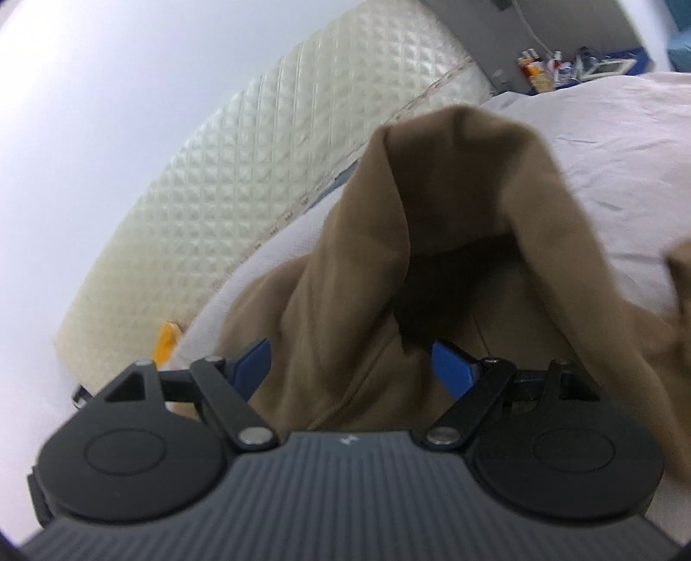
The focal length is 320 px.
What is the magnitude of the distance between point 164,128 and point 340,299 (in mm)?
1038

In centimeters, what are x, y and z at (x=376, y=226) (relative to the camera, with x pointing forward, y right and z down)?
(13.4, 1.0, -2.1)

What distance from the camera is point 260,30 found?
0.814 metres

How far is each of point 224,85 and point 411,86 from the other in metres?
0.590

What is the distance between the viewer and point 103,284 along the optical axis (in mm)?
707

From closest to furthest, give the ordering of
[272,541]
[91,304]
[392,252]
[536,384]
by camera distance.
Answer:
[272,541] < [536,384] < [392,252] < [91,304]

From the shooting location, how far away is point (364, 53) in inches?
28.70

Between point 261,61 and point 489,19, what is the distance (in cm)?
79.0

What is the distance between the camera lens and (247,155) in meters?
0.741

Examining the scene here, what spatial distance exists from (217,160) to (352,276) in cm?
75.2

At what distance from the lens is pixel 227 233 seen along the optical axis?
77.1 centimetres

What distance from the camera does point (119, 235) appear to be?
0.698 m

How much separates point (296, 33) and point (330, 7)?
0.180 metres

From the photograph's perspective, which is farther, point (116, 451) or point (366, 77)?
point (366, 77)

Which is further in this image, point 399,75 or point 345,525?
point 399,75

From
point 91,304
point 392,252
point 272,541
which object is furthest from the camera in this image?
point 91,304

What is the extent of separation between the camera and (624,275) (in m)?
0.174

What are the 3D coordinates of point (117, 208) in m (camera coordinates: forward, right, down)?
(0.831, -0.789, -0.225)

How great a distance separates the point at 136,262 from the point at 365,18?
37.54 inches

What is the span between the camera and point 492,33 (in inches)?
29.70

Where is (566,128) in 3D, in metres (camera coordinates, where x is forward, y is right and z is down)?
(0.330, 0.291, -0.203)

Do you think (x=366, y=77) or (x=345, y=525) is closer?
(x=345, y=525)

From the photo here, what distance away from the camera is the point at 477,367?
0.312ft
